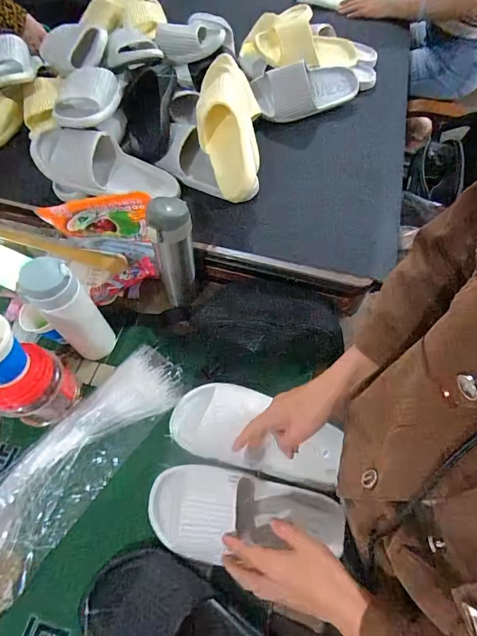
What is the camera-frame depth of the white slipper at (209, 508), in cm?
49.8
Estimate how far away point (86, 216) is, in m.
0.581
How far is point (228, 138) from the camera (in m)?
0.641
